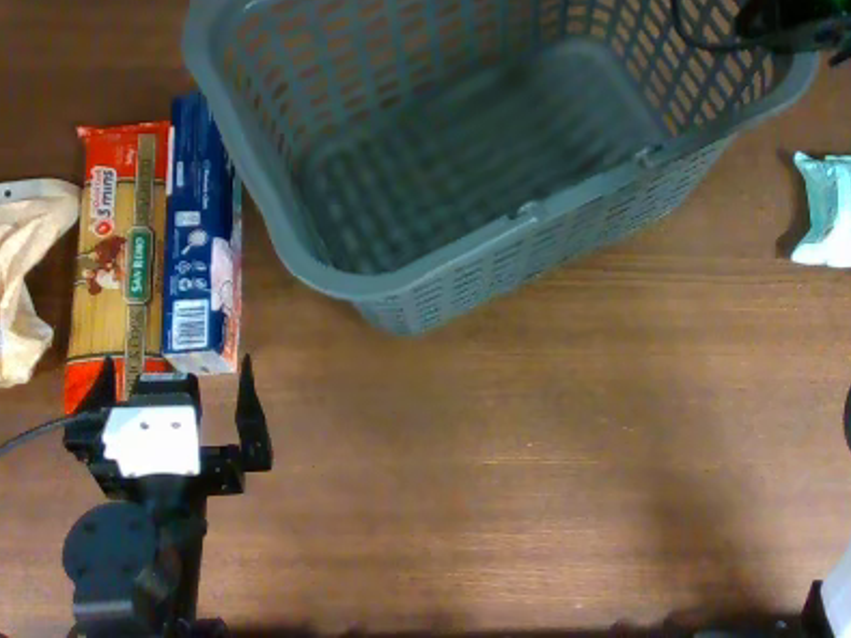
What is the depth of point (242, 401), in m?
0.728
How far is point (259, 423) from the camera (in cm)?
71.8
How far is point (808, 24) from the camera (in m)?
0.696
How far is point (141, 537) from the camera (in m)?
0.592
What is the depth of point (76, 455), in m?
0.719
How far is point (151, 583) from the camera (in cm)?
59.9
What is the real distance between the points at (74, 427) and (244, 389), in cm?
12.1
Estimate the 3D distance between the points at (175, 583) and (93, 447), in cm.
12.7
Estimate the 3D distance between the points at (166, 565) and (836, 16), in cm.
56.6
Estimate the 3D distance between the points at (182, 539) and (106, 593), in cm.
9.9
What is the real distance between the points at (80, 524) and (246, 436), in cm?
15.2
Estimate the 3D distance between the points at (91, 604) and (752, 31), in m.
0.615
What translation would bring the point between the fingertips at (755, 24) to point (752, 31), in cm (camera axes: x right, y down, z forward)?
-0.9, 1.1, -2.4
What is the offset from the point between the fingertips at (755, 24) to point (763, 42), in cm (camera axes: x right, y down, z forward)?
-0.7, 2.4, -4.6
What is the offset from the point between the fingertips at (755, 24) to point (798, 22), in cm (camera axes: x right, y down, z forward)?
0.0, 2.2, -10.2
